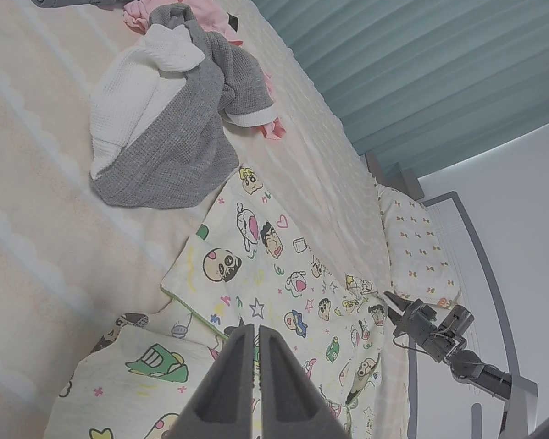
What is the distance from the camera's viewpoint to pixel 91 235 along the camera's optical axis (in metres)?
0.165

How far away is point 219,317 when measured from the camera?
20.5cm

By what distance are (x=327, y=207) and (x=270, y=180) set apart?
8.45 inches

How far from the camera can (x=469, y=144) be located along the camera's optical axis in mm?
1370

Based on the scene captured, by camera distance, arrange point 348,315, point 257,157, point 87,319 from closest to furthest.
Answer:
point 87,319
point 257,157
point 348,315

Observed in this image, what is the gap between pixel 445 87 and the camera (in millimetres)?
1144

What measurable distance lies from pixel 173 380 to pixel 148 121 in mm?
220

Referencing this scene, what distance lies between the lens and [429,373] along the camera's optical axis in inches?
31.86

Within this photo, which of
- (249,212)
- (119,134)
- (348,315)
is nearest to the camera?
(119,134)

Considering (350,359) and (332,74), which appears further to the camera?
(332,74)

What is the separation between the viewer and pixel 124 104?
16.3cm

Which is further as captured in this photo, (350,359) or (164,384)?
(350,359)

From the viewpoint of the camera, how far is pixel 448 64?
1.043 metres

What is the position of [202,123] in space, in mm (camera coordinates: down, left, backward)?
(-102, 77, -234)

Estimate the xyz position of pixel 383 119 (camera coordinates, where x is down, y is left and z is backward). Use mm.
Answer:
(-636, -714, -1401)

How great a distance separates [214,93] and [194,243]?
6.96 inches

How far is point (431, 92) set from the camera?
1194 mm

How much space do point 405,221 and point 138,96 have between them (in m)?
1.231

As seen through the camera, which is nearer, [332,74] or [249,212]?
[249,212]

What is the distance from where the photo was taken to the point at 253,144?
410 mm

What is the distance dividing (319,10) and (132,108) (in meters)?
1.374

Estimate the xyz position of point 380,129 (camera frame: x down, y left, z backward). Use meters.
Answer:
(-0.587, -0.716, -1.456)

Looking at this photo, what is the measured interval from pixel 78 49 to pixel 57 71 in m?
0.050
